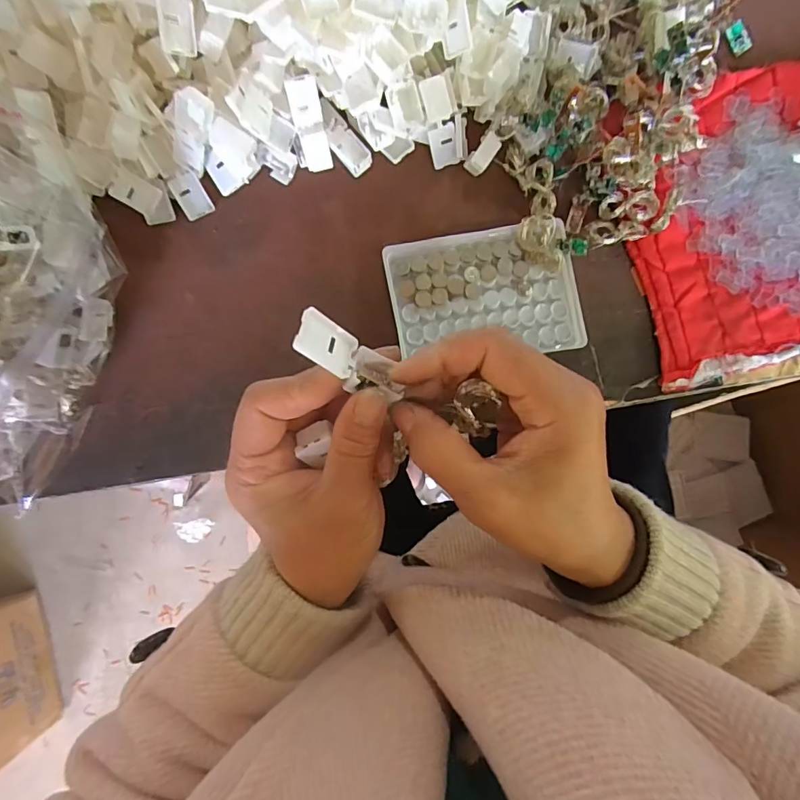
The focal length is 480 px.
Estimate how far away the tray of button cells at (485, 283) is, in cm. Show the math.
Opposite edges: (388, 291), (578, 291)
Physical size ~ 13.3 cm
Size in pixels = 578 - 388 = 190 px
Depth = focal length * physical size / size in pixels = 480 * 13.3 / 190 = 33.6 cm
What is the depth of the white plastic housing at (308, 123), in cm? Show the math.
Opposite edges: (298, 75), (320, 172)
Physical size ~ 6.6 cm
Size in pixels = sqrt((320 - 298)**2 + (172 - 75)**2) = 99 px
Depth = focal length * physical size / size in pixels = 480 * 6.6 / 99 = 32.0 cm
